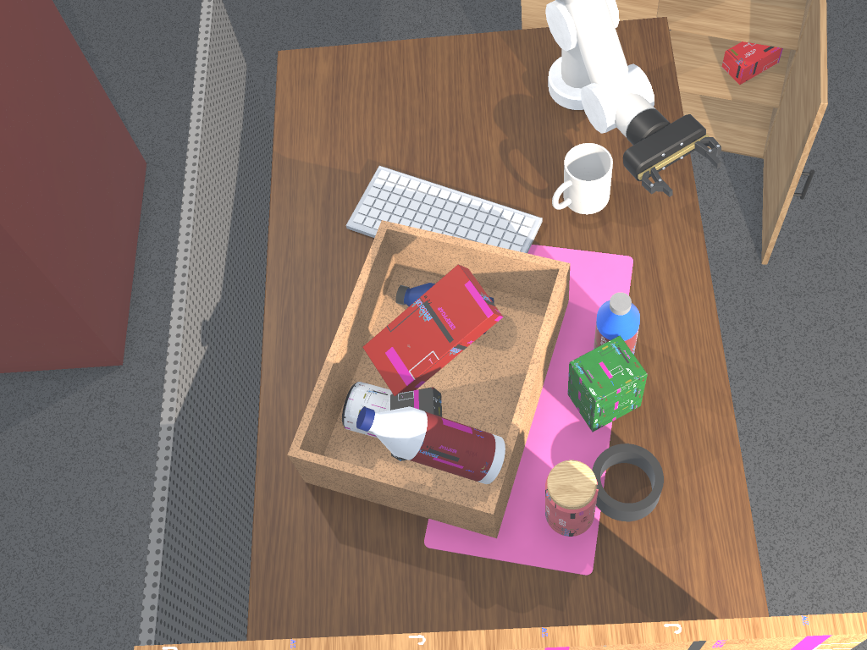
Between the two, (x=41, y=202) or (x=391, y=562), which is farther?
(x=41, y=202)

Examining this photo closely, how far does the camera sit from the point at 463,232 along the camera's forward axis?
1713mm

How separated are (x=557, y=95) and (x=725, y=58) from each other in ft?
3.49

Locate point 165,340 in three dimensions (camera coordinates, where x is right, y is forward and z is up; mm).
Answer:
(-711, 2764, -42)

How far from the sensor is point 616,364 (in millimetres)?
1470

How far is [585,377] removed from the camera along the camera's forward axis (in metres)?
1.47

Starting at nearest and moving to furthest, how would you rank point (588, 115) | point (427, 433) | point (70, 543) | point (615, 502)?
point (427, 433)
point (615, 502)
point (588, 115)
point (70, 543)

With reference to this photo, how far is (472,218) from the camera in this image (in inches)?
67.90

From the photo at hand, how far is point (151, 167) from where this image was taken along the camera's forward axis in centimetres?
302.9

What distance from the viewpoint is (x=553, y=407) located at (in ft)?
5.17

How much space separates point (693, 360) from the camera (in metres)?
1.59

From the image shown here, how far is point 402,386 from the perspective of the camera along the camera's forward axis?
4.886 ft

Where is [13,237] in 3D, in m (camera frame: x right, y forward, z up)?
(-0.878, 2.175, 0.183)

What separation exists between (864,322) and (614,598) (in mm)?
1469

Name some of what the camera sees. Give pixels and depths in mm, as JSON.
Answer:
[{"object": "bottle", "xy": [437, 442], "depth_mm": 1367}]

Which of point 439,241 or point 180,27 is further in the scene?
point 180,27

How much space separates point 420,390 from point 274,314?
1.123 feet

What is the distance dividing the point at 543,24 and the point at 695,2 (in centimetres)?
37.4
